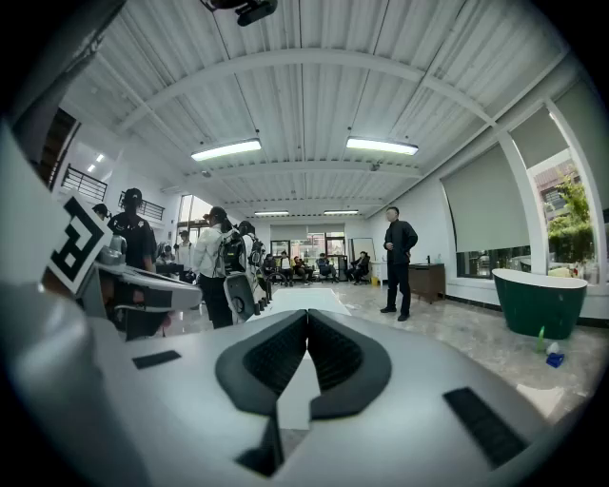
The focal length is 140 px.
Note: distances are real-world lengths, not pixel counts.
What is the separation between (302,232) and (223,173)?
134.27 inches

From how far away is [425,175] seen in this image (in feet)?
8.290

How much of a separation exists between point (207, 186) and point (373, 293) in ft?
18.078

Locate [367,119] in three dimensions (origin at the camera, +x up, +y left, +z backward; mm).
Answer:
(1833, -935, -1648)

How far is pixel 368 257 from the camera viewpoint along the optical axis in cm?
512.9

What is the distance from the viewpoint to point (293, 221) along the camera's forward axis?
5.516 m

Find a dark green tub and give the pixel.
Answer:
[538,300]

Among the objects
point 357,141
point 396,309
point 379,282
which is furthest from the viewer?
point 379,282

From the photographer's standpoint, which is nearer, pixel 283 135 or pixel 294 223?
pixel 283 135

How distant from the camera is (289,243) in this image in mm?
5456

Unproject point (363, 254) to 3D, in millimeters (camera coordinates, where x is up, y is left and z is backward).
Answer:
(-467, -2203, -5215)

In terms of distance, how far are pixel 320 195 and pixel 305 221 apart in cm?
135.4

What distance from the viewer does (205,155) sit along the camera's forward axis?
1878 mm

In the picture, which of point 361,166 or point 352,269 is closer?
point 361,166

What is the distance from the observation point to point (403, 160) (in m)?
2.462

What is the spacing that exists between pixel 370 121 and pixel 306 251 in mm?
4449

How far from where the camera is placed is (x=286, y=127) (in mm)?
1886

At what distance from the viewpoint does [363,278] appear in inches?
203.06
